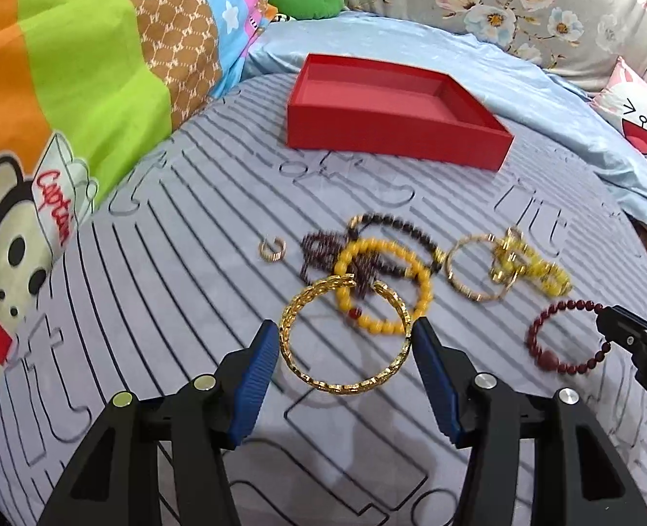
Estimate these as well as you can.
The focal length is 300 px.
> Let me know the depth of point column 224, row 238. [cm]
20.4 cm
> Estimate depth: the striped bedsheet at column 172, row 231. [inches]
8.1 in
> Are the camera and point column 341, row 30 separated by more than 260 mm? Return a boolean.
True
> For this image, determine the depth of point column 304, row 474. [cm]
11.7 cm
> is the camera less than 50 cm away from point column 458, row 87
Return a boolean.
True
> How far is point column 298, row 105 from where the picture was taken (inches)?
9.5 in
